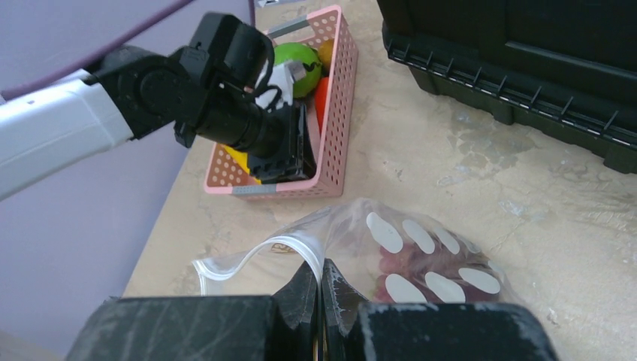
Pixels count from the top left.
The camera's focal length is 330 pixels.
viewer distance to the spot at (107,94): 247 mm
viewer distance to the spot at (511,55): 268 mm
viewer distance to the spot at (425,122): 449 mm
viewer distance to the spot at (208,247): 576 mm
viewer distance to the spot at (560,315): 309 mm
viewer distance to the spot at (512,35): 256 mm
